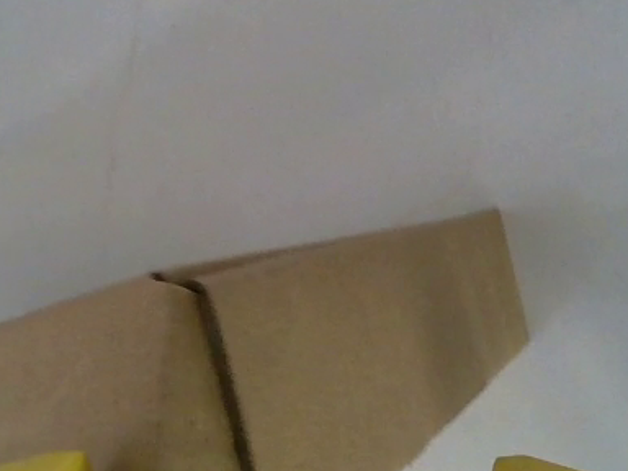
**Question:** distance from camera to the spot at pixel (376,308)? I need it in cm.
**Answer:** 14.4 cm

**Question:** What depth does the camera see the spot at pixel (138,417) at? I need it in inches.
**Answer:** 3.8 in

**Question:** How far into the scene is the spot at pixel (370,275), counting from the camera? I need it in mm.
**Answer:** 145 mm

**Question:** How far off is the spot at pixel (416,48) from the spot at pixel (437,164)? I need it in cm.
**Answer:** 4.4 cm

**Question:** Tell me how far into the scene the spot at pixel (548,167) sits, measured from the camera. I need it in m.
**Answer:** 0.222 m

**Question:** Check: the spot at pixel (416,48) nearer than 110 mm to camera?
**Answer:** No

